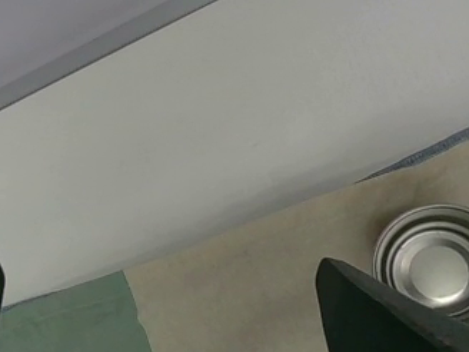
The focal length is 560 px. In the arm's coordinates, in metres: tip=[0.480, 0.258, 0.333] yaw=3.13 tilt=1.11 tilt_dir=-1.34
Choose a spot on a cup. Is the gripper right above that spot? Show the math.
Cup: at (446, 265)
Going straight down, the gripper lands at: (337, 298)
Gap right in the image ≈ 0.076 m
Gap up in the image ≈ 0.021 m
Image right, in the arm's axes = (cos(yaw), sin(yaw)) = (cos(3.13), sin(3.13)) = (-1.000, 0.012)
Image up, in the arm's axes = (-sin(yaw), cos(yaw)) = (-0.012, -1.000)
Move = gap right × image right + gap up × image up = 0.076 × (-1.000, 0.012) + 0.021 × (-0.012, -1.000) = (-0.076, -0.020) m
Goal = tip + move = (0.480, 0.258) + (-0.076, -0.020) = (0.404, 0.238) m
Length of the move = √((-0.076)² + (-0.020)²) = 0.079 m
Lined up (within 0.02 m)? 0.079 ≥ 0.02, so no
